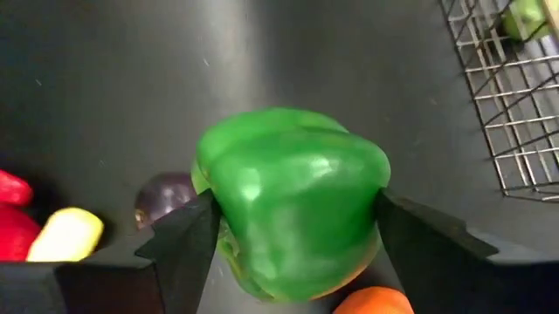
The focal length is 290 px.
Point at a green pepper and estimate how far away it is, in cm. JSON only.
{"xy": [293, 174], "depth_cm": 9.0}
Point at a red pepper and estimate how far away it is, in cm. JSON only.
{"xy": [16, 192], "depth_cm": 24.9}
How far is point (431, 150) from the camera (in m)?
0.255
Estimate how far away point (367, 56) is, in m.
0.281
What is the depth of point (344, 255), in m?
0.096
